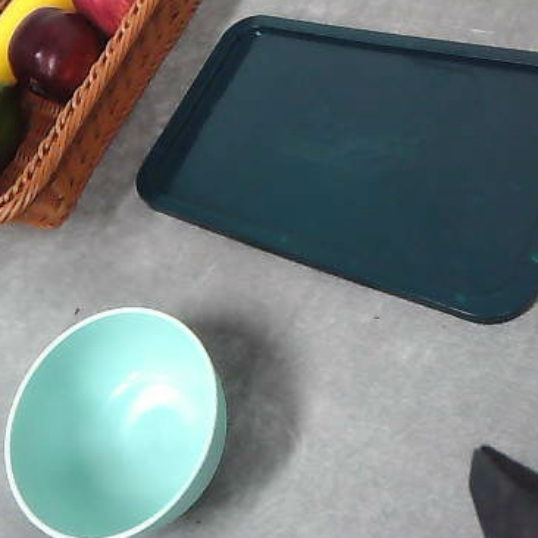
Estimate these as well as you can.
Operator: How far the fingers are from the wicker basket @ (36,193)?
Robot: Close to 33 cm.
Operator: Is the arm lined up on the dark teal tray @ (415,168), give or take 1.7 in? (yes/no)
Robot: no
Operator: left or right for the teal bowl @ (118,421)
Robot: Left, no doubt.
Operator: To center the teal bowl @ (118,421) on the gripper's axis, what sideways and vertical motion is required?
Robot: The gripper should go 6 cm left and 13 cm down.
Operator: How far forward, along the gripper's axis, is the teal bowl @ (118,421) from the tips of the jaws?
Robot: The teal bowl @ (118,421) is 23 cm ahead.
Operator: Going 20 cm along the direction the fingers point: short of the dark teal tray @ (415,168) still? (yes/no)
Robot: yes
